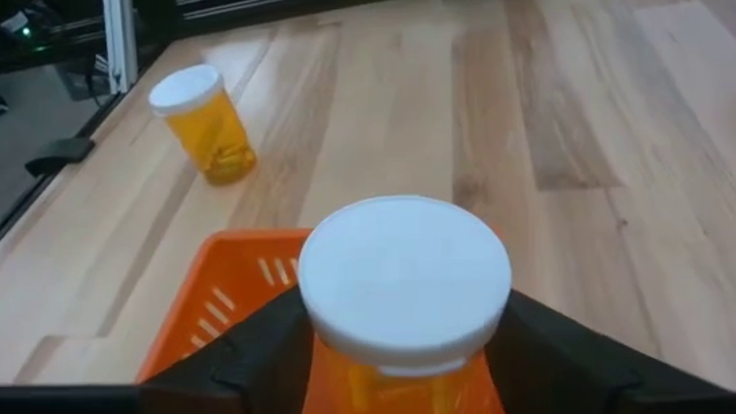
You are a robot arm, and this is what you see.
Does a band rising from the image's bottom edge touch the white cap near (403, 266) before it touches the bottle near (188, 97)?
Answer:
yes
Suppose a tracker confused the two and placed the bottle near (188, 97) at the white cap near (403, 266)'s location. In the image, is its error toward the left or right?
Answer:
right
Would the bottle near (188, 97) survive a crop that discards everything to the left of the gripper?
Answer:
no
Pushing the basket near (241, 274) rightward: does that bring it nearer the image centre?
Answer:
yes
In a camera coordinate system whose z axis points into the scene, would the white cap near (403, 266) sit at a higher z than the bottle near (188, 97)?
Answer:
no
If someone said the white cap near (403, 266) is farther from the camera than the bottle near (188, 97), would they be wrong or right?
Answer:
wrong
